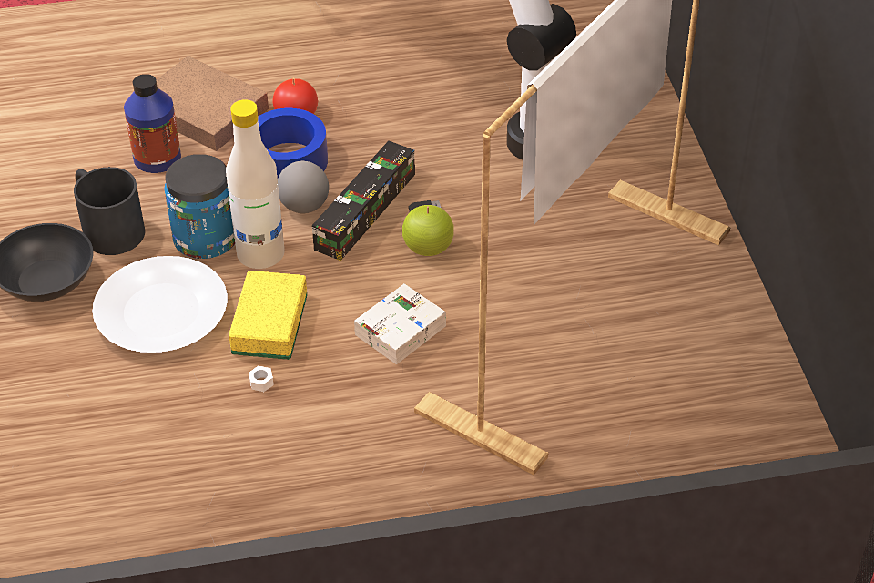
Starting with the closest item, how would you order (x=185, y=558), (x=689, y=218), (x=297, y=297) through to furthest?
(x=185, y=558) < (x=297, y=297) < (x=689, y=218)

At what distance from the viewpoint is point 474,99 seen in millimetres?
2228

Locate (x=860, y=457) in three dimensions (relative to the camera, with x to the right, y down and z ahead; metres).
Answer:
(0.432, 0.170, 1.644)

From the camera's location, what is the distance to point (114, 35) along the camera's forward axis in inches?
91.97

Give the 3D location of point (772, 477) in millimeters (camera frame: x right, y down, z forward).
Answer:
(339, 188, 1627)

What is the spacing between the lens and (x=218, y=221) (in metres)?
1.970

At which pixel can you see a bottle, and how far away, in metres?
(253, 192), 1.908 metres

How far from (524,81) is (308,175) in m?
0.304

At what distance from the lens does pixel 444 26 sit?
7.694 feet

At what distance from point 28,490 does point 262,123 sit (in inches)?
23.90

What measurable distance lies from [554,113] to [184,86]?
0.772 m

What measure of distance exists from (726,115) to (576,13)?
0.417 meters

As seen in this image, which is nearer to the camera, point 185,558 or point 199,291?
point 185,558

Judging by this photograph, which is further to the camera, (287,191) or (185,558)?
(287,191)

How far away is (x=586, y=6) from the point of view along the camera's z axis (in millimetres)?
2378

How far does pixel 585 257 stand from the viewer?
2009mm

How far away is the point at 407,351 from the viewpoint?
6.192 ft

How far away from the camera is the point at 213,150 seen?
2.155 m
